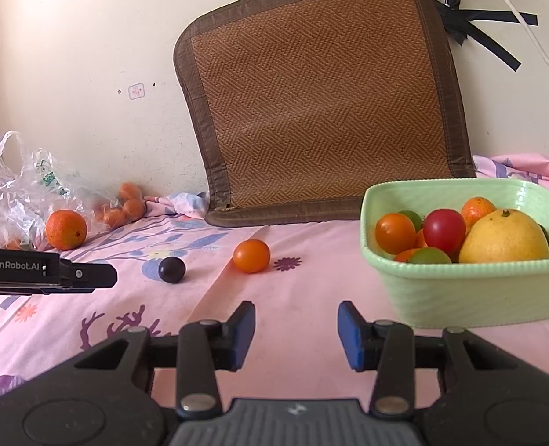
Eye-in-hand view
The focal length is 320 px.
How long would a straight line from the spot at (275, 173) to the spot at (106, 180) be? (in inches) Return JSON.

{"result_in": 13.4}

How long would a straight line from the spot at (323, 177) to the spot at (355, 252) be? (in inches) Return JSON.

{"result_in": 7.3}

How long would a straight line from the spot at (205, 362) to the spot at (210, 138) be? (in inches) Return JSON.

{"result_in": 17.7}

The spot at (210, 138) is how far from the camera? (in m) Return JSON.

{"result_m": 0.483}

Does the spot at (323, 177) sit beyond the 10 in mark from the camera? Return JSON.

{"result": true}

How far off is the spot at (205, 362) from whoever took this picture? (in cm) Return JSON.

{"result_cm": 7.2}

